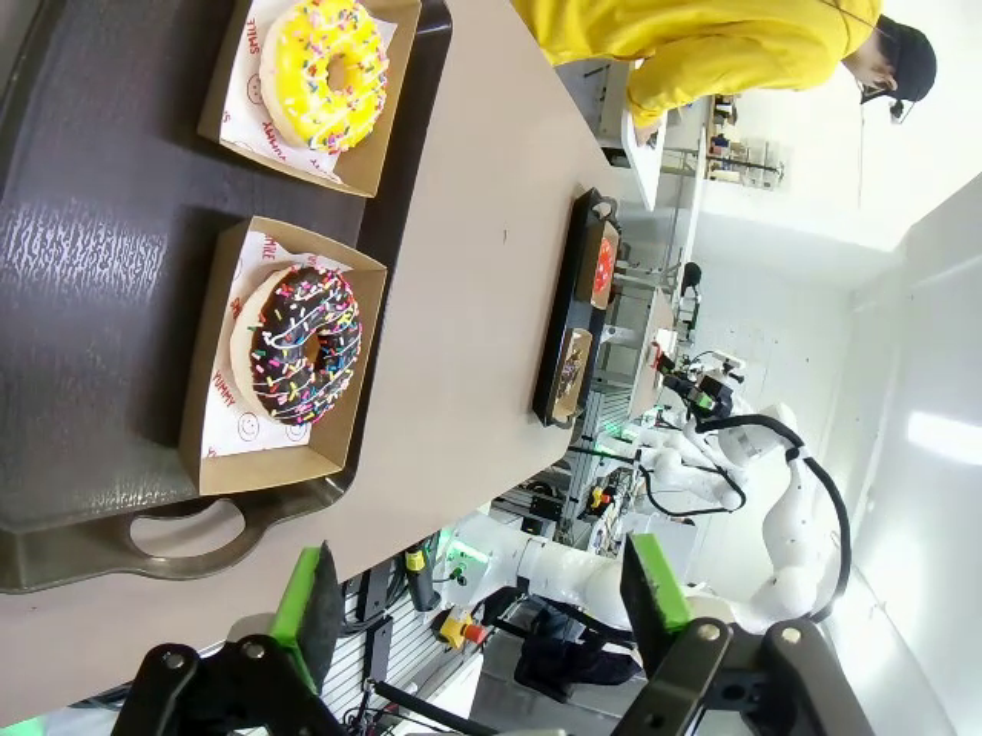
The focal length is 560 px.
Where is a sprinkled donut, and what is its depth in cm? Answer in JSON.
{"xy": [303, 345], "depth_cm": 29.2}
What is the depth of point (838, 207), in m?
3.813
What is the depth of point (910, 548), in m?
2.501
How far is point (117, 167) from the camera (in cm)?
20.0
